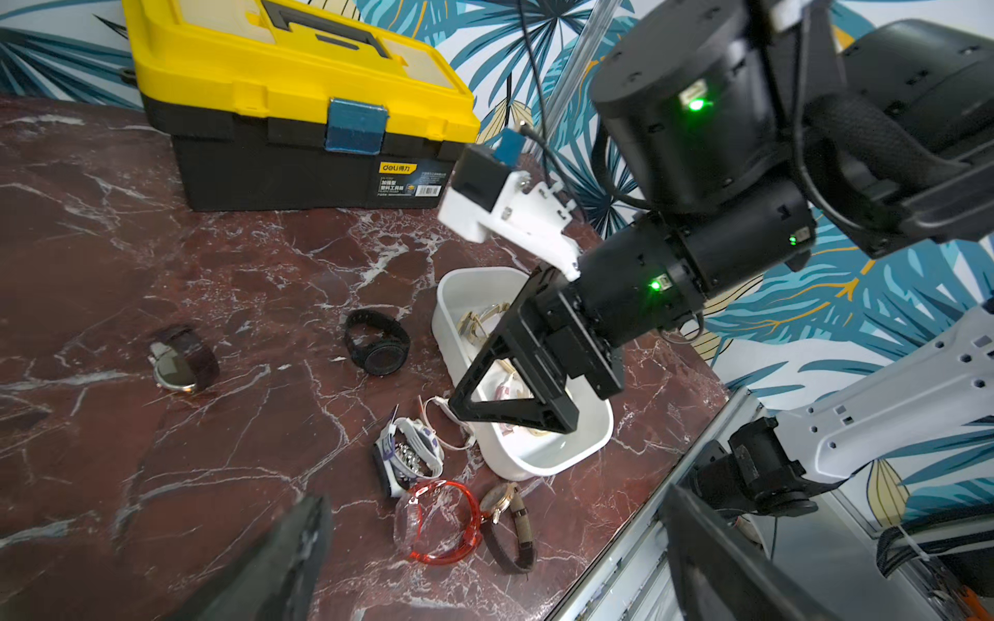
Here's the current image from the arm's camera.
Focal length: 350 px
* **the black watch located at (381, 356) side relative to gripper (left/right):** left
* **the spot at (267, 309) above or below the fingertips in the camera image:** above
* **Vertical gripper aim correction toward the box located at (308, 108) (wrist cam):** up
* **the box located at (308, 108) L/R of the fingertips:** left
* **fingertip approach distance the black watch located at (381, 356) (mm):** 240
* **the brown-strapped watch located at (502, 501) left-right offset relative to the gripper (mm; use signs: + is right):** +6
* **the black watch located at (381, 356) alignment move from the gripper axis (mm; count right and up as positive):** [-120, -117]
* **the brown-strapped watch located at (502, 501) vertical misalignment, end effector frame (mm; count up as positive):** -208
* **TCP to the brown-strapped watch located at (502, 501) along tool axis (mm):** 151
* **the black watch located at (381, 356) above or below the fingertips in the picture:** above
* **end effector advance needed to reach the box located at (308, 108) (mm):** 347
